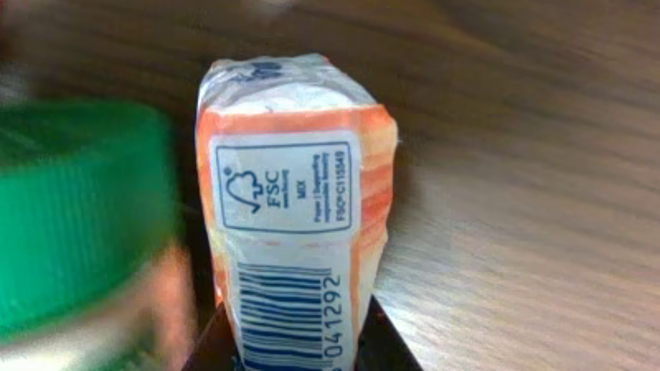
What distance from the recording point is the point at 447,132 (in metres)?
0.12

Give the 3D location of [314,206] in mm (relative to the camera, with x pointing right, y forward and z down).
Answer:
(-2, 70, 3)

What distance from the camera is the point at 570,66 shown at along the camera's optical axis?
0.11 m

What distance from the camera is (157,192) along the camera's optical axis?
9.2cm

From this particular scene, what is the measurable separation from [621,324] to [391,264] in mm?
53

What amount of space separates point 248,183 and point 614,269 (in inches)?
3.73

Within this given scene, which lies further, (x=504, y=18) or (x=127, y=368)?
(x=504, y=18)

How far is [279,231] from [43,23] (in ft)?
0.28

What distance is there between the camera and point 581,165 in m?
0.12

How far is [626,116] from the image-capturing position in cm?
11.4

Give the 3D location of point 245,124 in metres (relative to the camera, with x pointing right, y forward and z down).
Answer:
(-0.011, 0.066, -0.008)

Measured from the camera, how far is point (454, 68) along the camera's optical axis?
0.11m

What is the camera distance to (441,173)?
0.12 metres

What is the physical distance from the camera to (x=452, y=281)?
0.423ft

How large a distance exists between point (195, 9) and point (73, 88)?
0.116 feet

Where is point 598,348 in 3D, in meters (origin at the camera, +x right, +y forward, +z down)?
(0.062, 0.132, 0.038)

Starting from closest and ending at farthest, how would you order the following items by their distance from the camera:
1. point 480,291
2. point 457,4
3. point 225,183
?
1. point 225,183
2. point 457,4
3. point 480,291

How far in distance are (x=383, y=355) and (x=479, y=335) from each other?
6.6cm

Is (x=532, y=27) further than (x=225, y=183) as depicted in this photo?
Yes

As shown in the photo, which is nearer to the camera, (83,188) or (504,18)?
(83,188)

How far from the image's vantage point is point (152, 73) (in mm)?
117

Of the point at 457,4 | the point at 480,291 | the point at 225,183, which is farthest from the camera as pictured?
the point at 480,291

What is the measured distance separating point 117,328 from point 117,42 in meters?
0.07
